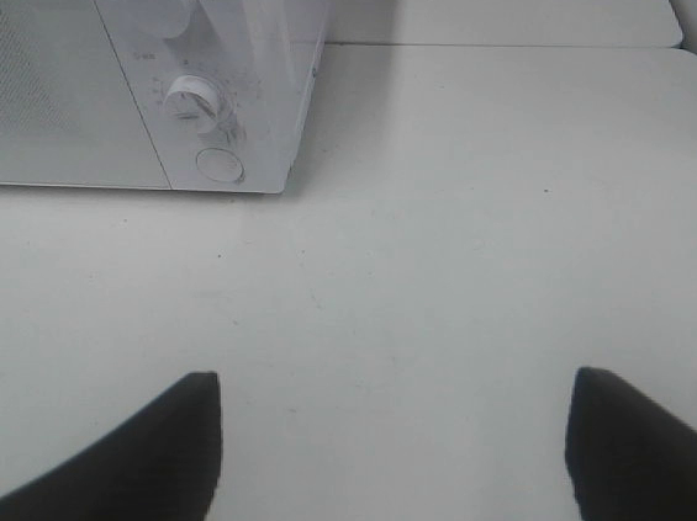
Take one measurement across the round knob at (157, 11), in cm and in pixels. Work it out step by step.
Physical span ≈ 3.8 cm
Endpoints: (127, 11), (194, 11)
Span in pixels = 194 − 127 = 67 px
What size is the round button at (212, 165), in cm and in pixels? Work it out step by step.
Physical span ≈ 3.6 cm
Endpoints: (196, 165), (242, 165)
Span in pixels = 242 − 196 = 46 px
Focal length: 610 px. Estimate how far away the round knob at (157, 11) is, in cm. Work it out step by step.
Distance from the camera = focal length × physical span / span in pixels = 610 × 3.8 / 67 = 34.6 cm
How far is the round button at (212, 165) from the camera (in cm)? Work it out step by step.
Distance from the camera = focal length × physical span / span in pixels = 610 × 3.6 / 46 = 47.7 cm
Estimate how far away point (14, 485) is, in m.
0.369
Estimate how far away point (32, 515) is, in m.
0.071
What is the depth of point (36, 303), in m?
0.454
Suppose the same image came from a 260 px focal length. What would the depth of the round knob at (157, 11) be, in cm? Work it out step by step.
Distance from the camera = focal length × physical span / span in pixels = 260 × 3.8 / 67 = 14.7 cm
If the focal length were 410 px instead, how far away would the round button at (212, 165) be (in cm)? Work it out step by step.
Distance from the camera = focal length × physical span / span in pixels = 410 × 3.6 / 46 = 32.1 cm
